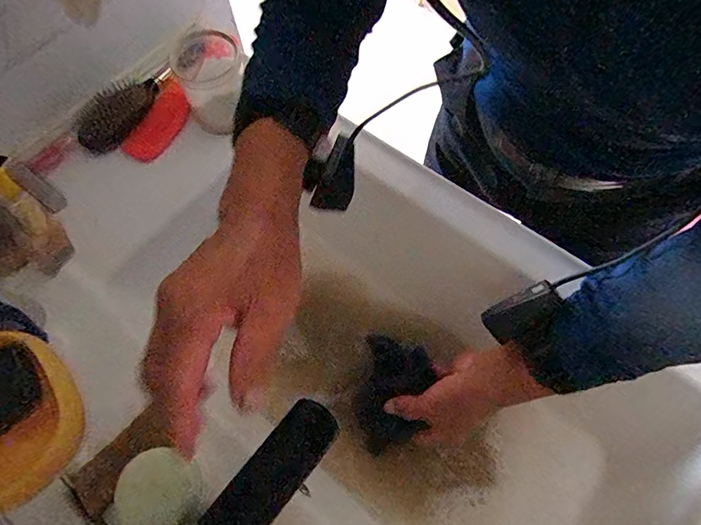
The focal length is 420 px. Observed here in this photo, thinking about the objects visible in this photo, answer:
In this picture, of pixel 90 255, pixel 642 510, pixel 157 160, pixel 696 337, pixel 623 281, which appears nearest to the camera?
pixel 696 337

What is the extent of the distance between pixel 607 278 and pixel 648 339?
0.06m

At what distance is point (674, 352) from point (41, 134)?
70.7 centimetres

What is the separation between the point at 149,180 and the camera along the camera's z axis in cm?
53.0

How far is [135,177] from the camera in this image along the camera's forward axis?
52.7 centimetres

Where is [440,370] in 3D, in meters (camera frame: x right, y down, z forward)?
(0.109, 0.131, 0.517)

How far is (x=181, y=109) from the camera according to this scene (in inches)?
21.80

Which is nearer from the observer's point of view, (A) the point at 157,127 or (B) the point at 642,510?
(B) the point at 642,510

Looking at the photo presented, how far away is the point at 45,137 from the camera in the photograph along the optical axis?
20.54 inches

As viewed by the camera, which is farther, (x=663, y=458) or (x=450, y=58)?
(x=450, y=58)

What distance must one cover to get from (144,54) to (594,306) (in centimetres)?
63.9

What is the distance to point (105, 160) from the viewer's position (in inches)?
20.82

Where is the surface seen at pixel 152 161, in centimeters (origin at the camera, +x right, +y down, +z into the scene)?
(-26.0, -13.3, 53.6)

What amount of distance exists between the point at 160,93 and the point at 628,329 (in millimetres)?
605

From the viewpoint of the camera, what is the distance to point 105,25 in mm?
500

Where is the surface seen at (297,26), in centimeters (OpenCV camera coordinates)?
(-4.2, -18.4, 32.3)

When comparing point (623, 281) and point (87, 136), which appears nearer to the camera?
point (623, 281)

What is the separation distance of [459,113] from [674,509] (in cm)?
48.1

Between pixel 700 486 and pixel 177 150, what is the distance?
0.67 meters

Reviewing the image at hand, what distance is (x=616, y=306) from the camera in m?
0.36

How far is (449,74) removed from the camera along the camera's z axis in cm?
54.6

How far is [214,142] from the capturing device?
541 millimetres

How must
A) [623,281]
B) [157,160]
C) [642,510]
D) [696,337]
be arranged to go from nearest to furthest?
[696,337]
[623,281]
[642,510]
[157,160]
